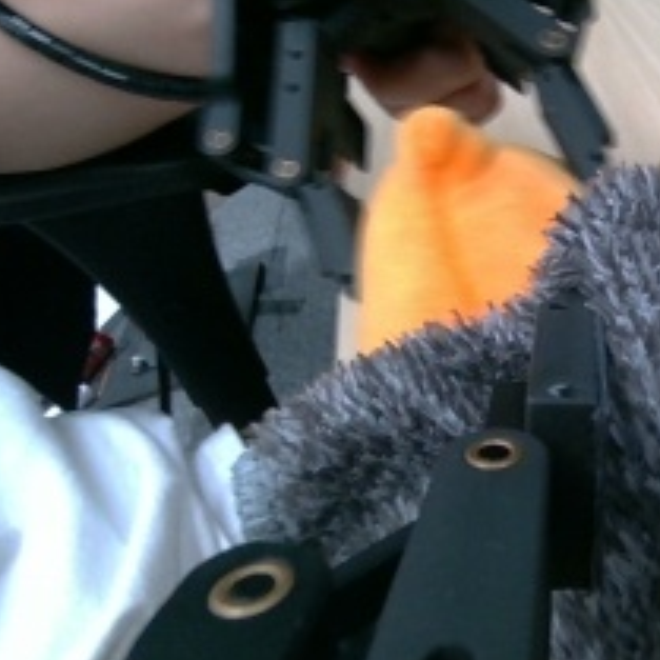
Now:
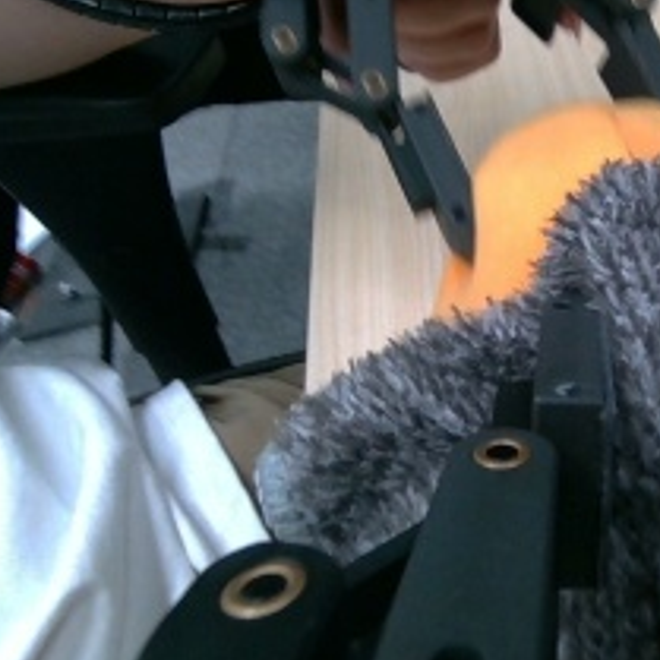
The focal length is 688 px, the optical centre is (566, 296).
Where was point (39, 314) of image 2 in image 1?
[114, 385]
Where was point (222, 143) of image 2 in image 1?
[275, 214]
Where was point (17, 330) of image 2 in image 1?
[95, 401]
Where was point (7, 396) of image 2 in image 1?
[72, 441]
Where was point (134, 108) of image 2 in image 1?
[175, 171]
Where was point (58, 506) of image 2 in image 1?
[115, 539]
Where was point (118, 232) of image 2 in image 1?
[171, 289]
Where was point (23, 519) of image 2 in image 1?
[83, 550]
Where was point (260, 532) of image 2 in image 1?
hidden
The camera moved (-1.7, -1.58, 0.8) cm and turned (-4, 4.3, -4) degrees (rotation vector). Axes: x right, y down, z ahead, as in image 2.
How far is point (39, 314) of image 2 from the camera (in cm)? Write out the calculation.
Same point in image 1: (114, 385)
Lens distortion: small
Without the rotation = (114, 385) rotated by (4, -4.3, 4) degrees = (35, 305)
Disparity in y = 305 − 314 = -9 px, too small to triangulate
Depth ≈ 127.2 cm
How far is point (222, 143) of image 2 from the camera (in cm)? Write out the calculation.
Same point in image 1: (275, 214)
Lens distortion: small
Without the rotation = (275, 214) rotated by (4, -4.3, 4) degrees = (217, 138)
Disparity in x = 217 − 222 = -5 px, too small to triangulate
Depth ≈ 159.4 cm
